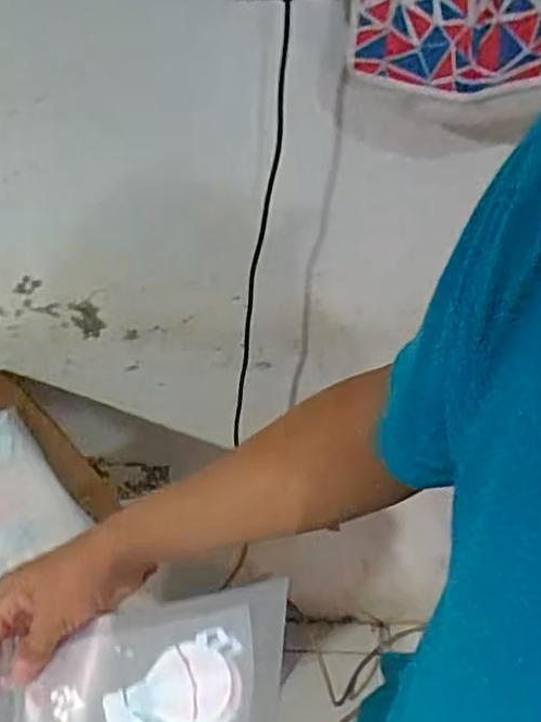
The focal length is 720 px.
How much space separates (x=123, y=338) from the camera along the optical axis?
105.6 centimetres

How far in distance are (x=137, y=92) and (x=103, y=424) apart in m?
0.520

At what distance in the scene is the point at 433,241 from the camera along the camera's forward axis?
95.8cm

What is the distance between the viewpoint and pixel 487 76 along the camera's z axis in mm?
671

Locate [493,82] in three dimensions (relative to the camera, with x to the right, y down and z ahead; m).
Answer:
(0.199, -0.247, 0.676)

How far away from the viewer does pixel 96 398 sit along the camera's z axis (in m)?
1.137

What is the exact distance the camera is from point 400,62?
0.674 m

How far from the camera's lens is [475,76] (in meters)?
0.670

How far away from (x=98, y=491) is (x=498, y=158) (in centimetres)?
63.6

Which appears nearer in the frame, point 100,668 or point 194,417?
point 100,668

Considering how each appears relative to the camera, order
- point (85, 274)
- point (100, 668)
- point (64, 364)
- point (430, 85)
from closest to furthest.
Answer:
point (100, 668) < point (430, 85) < point (85, 274) < point (64, 364)

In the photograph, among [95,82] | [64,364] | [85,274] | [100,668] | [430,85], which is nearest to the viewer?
[100,668]

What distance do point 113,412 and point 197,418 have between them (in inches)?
5.33

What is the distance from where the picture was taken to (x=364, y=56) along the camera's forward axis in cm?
69.3

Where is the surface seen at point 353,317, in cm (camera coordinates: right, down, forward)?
(11.5, -5.9, 102.0)

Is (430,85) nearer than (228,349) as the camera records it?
Yes

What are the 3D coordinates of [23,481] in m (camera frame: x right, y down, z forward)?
(-0.317, 0.155, 0.906)

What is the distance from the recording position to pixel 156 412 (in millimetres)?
1158

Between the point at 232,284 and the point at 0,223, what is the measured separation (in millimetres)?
325

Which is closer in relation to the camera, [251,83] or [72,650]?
[72,650]

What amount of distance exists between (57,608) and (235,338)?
1.926 feet

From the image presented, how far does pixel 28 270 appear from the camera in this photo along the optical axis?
1.004 meters

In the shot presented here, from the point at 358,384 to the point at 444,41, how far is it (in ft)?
1.154
